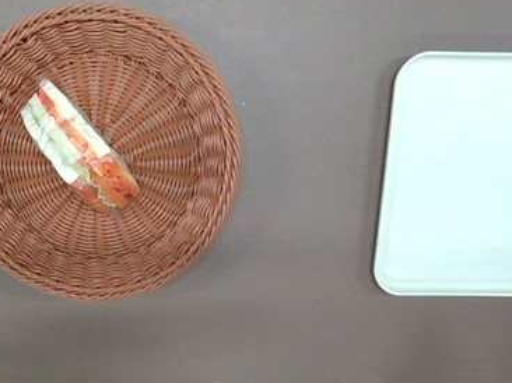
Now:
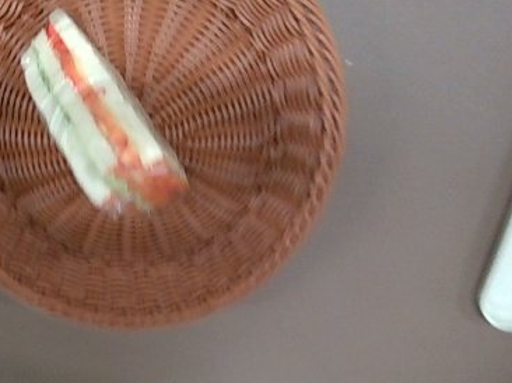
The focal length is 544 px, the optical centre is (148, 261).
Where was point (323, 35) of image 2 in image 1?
[216, 81]
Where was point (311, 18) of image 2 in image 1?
[206, 71]
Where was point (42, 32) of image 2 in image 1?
[34, 94]
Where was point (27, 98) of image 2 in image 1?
[25, 139]
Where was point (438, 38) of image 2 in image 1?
[301, 83]
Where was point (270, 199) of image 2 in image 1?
[199, 199]
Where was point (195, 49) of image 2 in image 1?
[137, 99]
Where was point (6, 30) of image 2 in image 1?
[11, 95]
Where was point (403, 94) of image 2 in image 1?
[285, 122]
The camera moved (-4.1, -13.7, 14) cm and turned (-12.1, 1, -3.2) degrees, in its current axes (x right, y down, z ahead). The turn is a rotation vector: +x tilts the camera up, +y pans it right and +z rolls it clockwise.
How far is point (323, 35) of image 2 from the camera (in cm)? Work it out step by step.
In image 1: (216, 81)
Lens distortion: small
Corrected for the turn = (216, 81) rotated by (12.1, -1, 3.2) degrees = (227, -53)
Disparity in x = 227 - 323 = -96 px
Pixels from centre = 227 - 148 = 79 px
Depth = (focal length * move right - pixels from centre * move ahead) / disparity = (544 * (-4.1) - 79 * 14) / (-96) = (-2230.4 - 1106) / (-96) = -3336.4 / (-96) = 34.8 cm
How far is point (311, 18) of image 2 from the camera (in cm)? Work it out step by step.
In image 1: (206, 71)
Lens distortion: small
Corrected for the turn = (206, 71) rotated by (12.1, -1, 3.2) degrees = (217, -66)
Disparity in x = 217 - 311 = -94 px
Pixels from centre = 217 - 148 = 69 px
Depth = (focal length * move right - pixels from centre * move ahead) / disparity = (544 * (-4.1) - 69 * 14) / (-94) = (-2230.4 - 966) / (-94) = -3196.4 / (-94) = 34.0 cm
